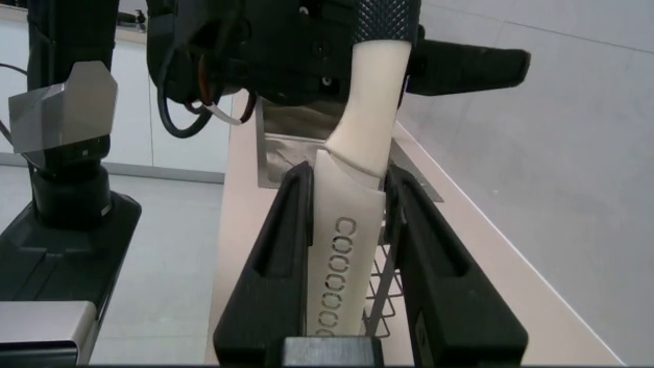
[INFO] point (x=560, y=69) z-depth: 57 cm.
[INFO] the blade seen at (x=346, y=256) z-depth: 12 cm.
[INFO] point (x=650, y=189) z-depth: 44 cm.
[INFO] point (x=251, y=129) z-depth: 88 cm.
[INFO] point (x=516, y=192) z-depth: 66 cm.
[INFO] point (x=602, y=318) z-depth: 47 cm.
